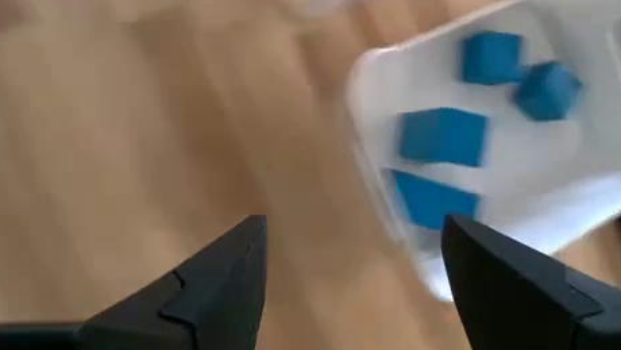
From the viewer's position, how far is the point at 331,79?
0.942ft

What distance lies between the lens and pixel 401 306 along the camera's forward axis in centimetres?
30.9

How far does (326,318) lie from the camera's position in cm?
29.7

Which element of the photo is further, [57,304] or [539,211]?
[539,211]

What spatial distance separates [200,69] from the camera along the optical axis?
26.9cm

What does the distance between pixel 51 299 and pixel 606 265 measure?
39.8 cm

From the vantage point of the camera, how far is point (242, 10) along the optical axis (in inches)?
10.69

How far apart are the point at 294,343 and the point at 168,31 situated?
0.704 ft

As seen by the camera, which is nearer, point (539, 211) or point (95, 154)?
point (95, 154)

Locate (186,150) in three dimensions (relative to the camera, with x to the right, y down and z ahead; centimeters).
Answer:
(-7.6, -1.5, 27.0)

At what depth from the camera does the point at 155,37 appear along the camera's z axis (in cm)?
26.2

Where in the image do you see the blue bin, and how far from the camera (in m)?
(581,115), 0.319 m

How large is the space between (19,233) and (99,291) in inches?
2.18

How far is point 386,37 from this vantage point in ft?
0.96

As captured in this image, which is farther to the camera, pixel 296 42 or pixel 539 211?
pixel 539 211

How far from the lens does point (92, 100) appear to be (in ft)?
0.84

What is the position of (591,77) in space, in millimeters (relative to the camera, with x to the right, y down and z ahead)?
(199, -69, 301)
